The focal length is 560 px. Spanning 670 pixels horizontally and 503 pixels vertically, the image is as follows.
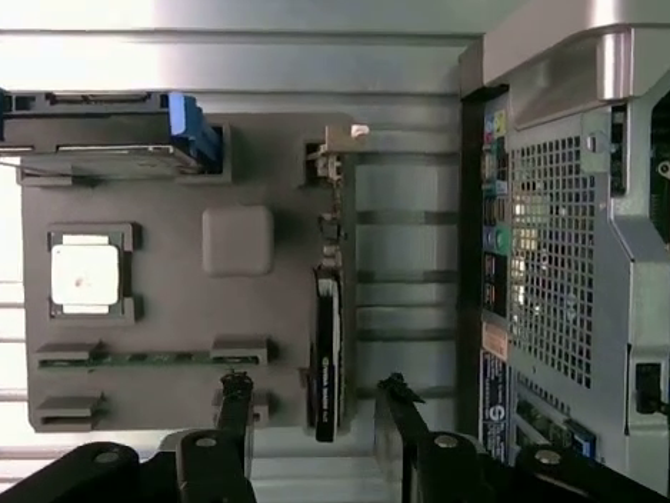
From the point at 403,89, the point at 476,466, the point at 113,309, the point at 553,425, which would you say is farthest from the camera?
the point at 403,89

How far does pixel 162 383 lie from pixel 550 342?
0.781 ft

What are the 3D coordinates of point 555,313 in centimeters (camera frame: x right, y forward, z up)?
(10.6, 28.4, -3.0)

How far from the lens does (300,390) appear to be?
380mm

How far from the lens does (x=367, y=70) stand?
0.372m

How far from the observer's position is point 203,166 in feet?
0.961

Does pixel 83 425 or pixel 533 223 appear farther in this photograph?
pixel 83 425

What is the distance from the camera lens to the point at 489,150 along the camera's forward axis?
35.5cm

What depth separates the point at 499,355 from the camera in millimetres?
349

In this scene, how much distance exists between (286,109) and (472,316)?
0.182m

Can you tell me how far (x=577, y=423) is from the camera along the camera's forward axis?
262 mm

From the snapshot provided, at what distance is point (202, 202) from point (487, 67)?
0.629 ft

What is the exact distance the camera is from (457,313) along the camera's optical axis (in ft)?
1.233

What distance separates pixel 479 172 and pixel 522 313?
0.320ft

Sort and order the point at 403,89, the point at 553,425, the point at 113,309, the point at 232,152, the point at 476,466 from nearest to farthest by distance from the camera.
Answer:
the point at 476,466 → the point at 553,425 → the point at 232,152 → the point at 113,309 → the point at 403,89

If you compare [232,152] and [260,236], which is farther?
[232,152]

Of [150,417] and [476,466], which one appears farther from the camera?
[150,417]

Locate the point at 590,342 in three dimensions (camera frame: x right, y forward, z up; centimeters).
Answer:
(10.8, 25.0, -3.8)

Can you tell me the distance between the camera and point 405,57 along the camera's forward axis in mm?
373

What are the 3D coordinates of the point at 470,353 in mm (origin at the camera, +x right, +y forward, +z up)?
(87, 377, -66)

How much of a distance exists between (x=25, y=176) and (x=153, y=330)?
126mm

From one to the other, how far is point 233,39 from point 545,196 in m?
0.219

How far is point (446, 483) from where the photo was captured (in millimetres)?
95
